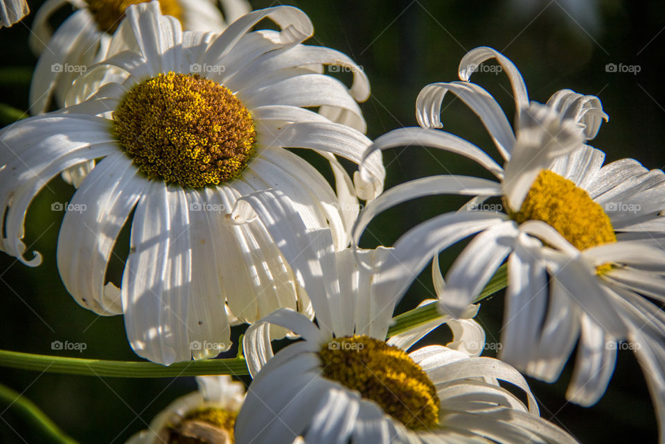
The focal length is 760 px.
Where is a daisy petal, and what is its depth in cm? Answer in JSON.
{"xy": [206, 282], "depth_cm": 12.7}
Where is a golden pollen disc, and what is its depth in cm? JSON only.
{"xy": [185, 130], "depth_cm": 13.6}
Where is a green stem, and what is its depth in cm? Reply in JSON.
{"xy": [433, 308], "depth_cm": 12.9}
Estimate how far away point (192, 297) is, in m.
0.126
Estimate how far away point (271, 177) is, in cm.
13.8
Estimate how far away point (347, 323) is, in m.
0.127
